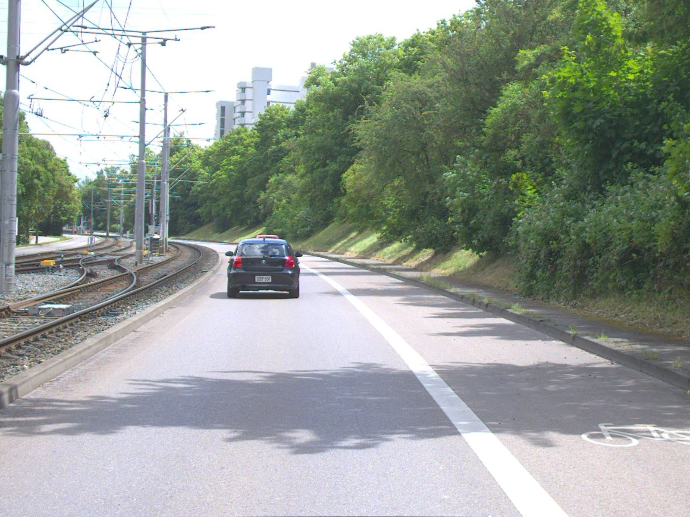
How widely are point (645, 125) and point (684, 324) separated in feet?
30.7

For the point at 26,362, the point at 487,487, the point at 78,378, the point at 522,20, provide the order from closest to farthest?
the point at 487,487, the point at 78,378, the point at 26,362, the point at 522,20

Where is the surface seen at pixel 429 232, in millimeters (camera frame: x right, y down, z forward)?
(3809, -1154, 66260)

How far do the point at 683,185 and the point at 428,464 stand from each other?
49.9 ft

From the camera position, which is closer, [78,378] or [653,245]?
[78,378]

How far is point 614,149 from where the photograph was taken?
29.0 metres

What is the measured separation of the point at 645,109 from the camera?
95.0ft

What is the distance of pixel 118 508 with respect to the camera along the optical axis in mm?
8230

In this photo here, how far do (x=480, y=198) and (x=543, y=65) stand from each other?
39.1ft

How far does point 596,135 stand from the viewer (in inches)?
1142

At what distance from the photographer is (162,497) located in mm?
8602

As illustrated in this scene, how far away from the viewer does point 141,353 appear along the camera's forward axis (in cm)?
1849

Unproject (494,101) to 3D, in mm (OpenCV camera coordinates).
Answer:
(4098, -4299, 40506)

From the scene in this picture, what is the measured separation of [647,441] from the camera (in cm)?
1107

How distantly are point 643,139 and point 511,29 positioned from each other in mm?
11157

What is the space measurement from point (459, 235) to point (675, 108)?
28771mm

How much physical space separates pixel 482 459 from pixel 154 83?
196ft

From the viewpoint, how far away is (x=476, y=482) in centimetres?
921

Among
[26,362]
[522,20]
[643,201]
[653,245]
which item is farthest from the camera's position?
[522,20]

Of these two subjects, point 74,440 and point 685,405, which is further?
point 685,405

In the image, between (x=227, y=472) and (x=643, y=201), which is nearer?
(x=227, y=472)

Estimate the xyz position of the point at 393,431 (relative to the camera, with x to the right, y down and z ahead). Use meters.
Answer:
(0.37, 1.34, 11.50)

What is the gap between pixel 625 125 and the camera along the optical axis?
2858 cm
